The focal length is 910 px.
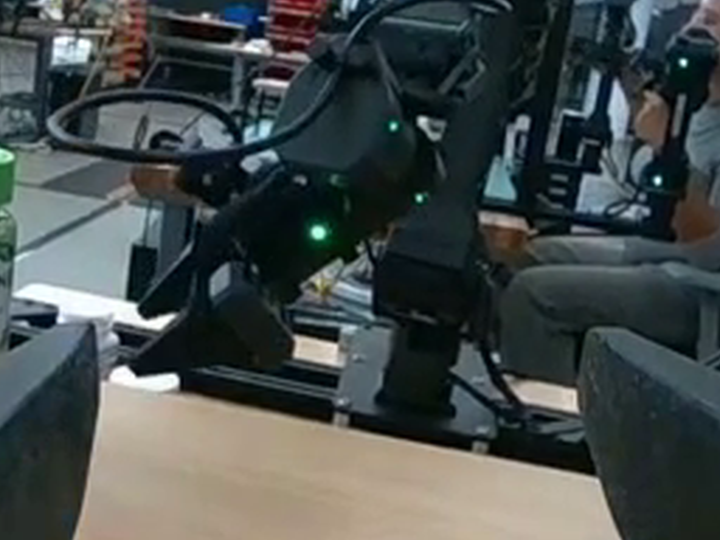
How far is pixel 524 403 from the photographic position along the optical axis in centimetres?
71.4

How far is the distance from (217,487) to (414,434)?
1.160 ft

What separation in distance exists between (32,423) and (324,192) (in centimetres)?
42.8

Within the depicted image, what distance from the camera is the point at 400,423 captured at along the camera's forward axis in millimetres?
661

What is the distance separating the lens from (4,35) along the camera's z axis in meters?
4.39

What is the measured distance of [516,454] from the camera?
672 millimetres

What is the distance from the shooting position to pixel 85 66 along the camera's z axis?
4517 mm

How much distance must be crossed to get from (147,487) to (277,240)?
0.23m

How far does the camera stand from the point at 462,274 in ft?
2.15

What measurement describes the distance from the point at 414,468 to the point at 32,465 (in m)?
0.28

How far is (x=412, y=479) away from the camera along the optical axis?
1.125 feet

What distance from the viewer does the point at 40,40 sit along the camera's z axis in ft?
14.56

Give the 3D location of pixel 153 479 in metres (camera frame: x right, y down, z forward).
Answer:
(-0.071, 0.071, 0.310)

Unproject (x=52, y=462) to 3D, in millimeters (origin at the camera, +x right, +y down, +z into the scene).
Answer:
(-30, 19, 87)

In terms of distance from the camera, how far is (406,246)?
2.138 feet

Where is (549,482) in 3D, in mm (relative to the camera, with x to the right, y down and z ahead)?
(71, 80, 359)

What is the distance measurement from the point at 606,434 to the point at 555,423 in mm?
610
